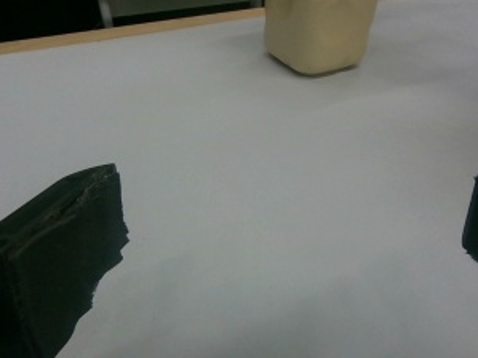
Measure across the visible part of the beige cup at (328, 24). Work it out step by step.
Real span ≈ 9.5 cm
Edges: (266, 24), (370, 24)
Apparent span = 370 - 266 = 104 px
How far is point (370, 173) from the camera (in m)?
0.22
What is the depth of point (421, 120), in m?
0.28
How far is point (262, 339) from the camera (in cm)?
14.2
